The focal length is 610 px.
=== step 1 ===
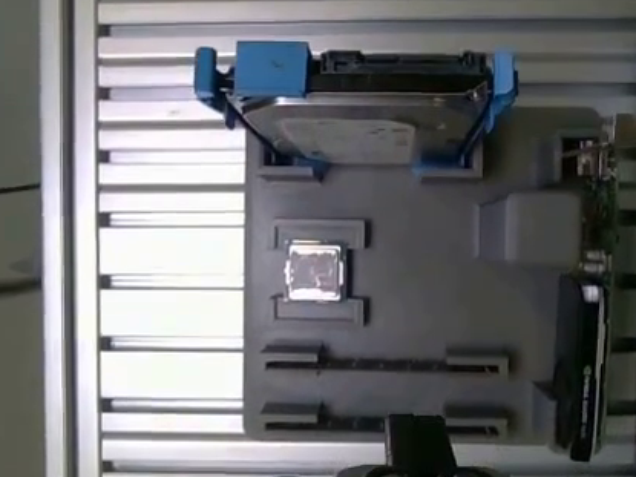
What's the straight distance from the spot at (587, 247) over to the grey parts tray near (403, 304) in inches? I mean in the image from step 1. 4.6 in
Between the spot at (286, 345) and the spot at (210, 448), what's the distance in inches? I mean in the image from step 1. 3.4 in
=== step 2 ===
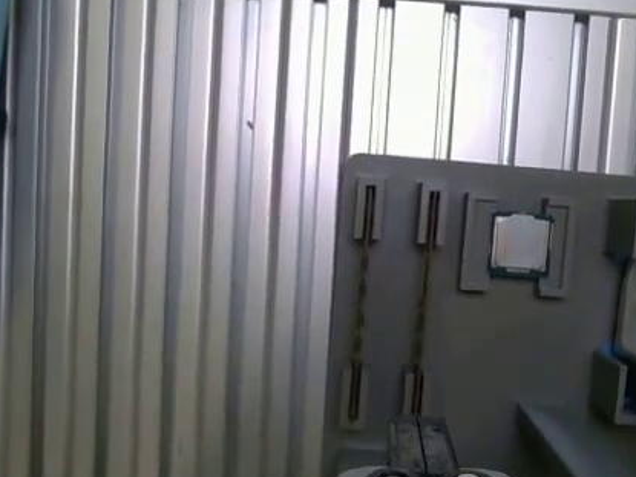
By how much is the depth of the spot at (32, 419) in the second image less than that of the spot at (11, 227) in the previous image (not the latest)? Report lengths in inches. 36.0 in
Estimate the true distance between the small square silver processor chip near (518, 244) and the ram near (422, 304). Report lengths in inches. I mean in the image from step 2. 2.6 in
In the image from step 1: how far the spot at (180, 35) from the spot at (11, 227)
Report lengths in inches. 42.1 in
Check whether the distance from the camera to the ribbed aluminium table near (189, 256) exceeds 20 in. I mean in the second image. no
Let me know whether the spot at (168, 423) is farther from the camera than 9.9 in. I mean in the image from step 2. yes
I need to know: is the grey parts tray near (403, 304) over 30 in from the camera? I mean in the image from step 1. no
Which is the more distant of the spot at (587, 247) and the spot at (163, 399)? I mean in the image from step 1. the spot at (163, 399)
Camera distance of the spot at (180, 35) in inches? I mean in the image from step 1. 15.4 in
